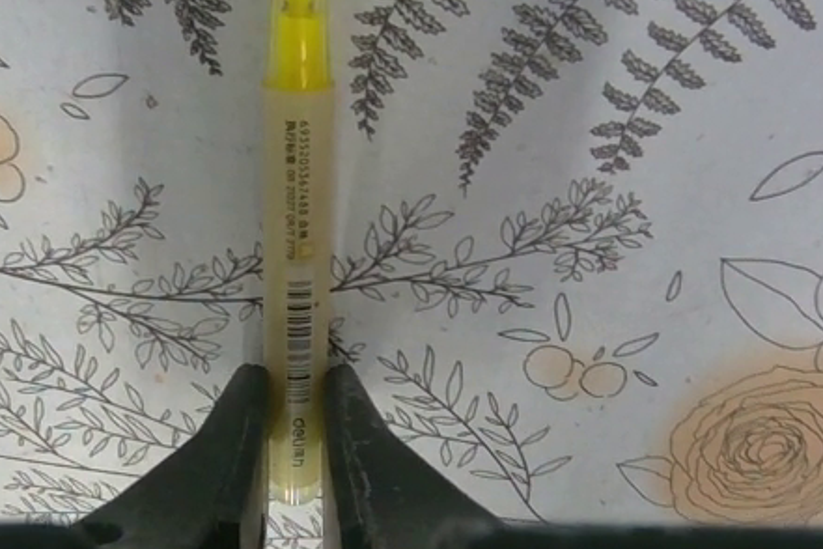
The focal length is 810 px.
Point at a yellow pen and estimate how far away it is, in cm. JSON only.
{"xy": [295, 208], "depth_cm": 12.8}
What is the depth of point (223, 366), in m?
0.152
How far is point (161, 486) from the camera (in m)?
0.090
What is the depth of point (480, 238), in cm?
13.5
